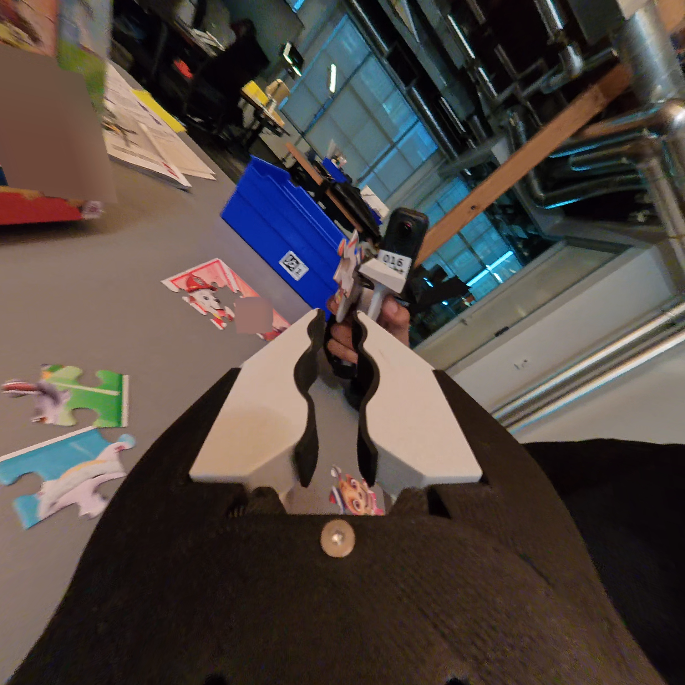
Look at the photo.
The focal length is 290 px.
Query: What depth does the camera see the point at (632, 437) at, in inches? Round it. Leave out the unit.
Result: 84
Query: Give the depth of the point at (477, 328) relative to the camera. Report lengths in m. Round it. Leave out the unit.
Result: 3.66
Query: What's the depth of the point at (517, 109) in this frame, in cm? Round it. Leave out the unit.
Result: 319
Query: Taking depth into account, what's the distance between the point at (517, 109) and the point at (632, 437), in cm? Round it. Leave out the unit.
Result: 346
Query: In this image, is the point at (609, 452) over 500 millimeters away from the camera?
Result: no
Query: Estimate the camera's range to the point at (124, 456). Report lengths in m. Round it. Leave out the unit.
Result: 0.16
